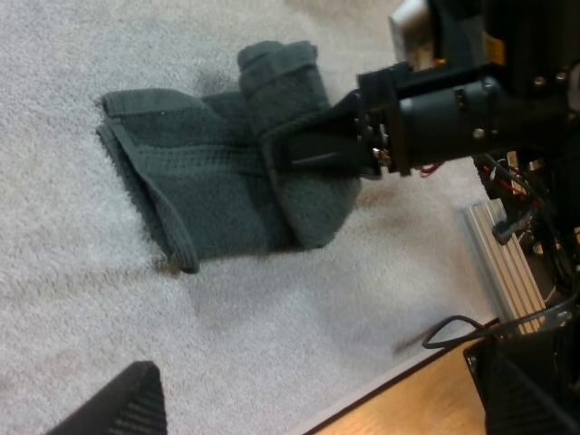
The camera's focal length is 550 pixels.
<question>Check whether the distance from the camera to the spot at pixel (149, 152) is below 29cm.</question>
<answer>no</answer>
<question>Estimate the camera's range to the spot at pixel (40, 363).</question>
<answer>30.6cm</answer>
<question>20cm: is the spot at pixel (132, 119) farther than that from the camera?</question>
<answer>yes</answer>
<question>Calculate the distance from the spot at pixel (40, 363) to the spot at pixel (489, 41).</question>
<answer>30.3cm</answer>
